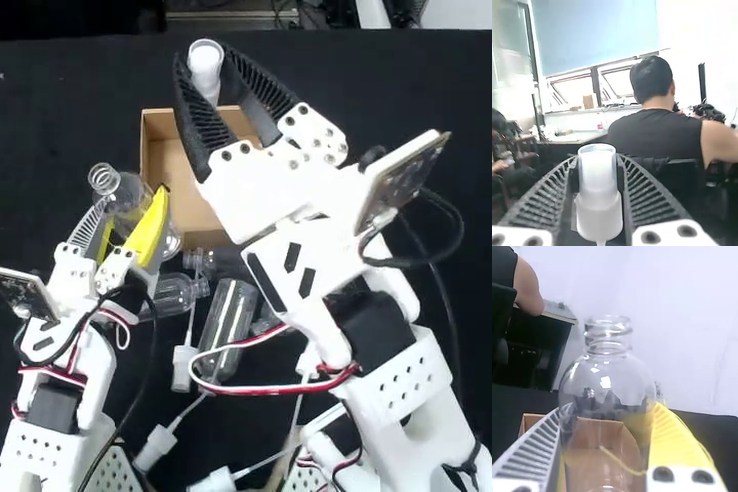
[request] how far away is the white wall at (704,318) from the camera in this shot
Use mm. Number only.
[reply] 974
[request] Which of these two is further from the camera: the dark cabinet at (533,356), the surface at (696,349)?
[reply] dark cabinet at (533,356)
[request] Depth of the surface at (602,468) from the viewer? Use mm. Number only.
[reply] 101
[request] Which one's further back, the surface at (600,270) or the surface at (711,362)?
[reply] surface at (600,270)
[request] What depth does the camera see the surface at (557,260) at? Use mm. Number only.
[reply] 1624
